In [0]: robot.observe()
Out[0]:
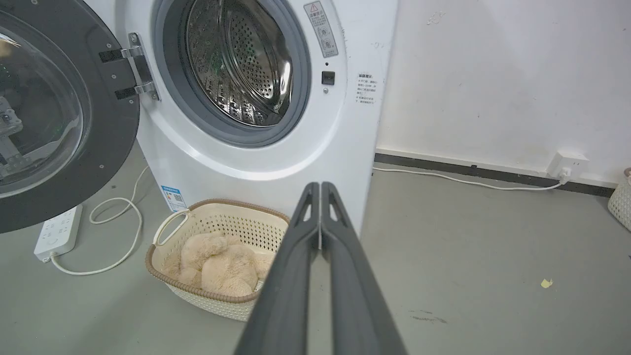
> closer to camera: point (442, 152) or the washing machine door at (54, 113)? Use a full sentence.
Comparing how far point (442, 152) and the washing machine door at (54, 113) are from the camera, the nearer is the washing machine door at (54, 113).
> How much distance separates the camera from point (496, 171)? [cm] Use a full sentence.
Measured from the camera, point (496, 171) is 92.6 cm away.
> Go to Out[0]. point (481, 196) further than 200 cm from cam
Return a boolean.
False
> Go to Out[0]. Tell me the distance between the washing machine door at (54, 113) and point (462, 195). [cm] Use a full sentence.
From the washing machine door at (54, 113) to point (462, 195) it is 112.7 cm.
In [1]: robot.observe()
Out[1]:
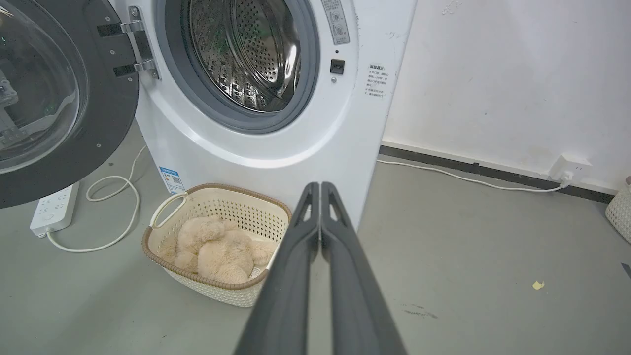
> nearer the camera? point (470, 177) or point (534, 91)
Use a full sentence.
When point (470, 177) and point (534, 91) are compared by distance to the camera, the closer is point (534, 91).
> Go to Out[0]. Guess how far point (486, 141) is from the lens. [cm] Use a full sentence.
From the lens, point (486, 141) is about 88.2 cm away.
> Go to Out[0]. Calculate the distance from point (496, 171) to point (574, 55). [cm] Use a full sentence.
Measured in 3D, the distance from point (496, 171) to point (574, 55) is 43.0 cm.
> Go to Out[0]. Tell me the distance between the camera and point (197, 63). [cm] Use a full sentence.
Point (197, 63) is at a depth of 57.5 cm.
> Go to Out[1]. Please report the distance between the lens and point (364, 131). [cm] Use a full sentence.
The distance between the lens and point (364, 131) is 42.6 cm.
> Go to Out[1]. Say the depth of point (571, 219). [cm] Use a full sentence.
The range from the camera to point (571, 219) is 78.8 cm.
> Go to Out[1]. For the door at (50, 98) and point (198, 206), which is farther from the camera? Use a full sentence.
Depth comparison of the door at (50, 98) and point (198, 206): the farther is point (198, 206).
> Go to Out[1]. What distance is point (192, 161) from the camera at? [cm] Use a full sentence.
Relative to the camera, point (192, 161) sits at a depth of 63.5 cm.
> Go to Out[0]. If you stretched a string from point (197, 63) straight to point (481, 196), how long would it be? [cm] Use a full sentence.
Measured point to point, point (197, 63) and point (481, 196) are 100.7 cm apart.
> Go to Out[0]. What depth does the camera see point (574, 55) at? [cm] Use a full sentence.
The z-distance from the camera to point (574, 55) is 67.2 cm.
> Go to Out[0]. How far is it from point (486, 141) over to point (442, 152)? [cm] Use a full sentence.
Point (486, 141) and point (442, 152) sit about 15.4 cm from each other.
